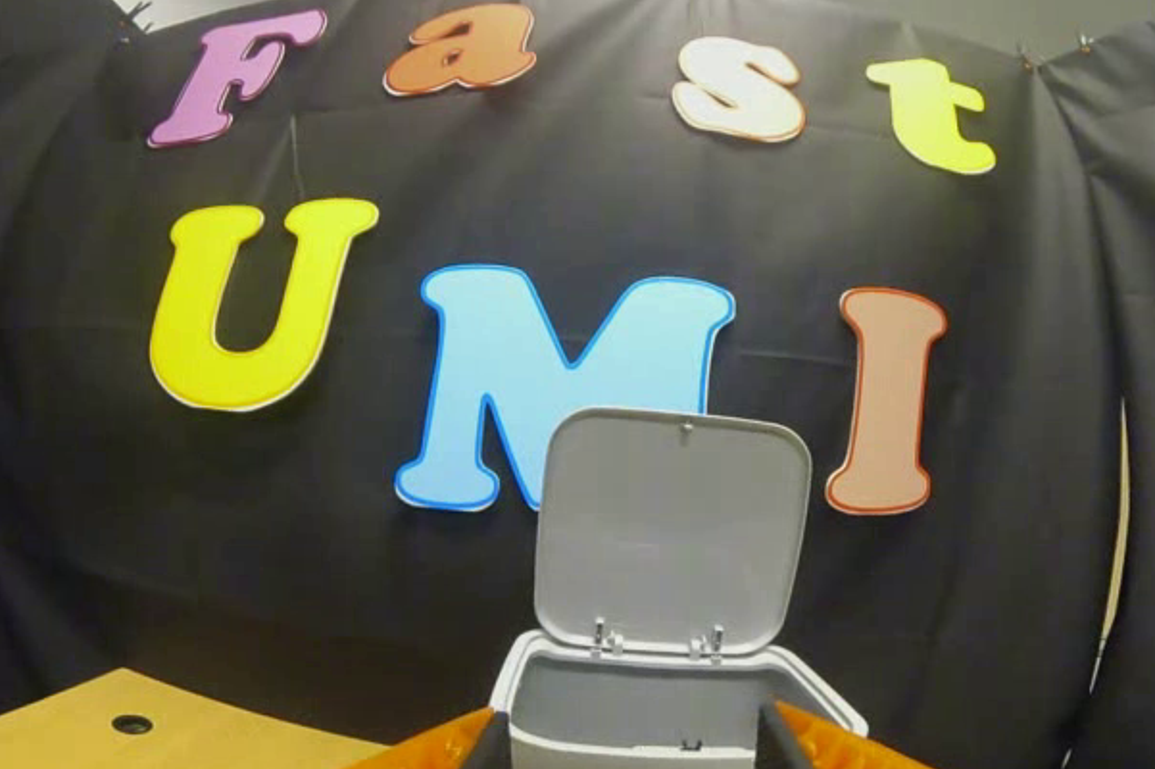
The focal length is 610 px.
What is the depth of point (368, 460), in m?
0.61
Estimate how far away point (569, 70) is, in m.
0.66
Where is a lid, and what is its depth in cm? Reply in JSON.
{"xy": [675, 487], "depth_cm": 42.3}
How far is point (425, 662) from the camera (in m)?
0.62
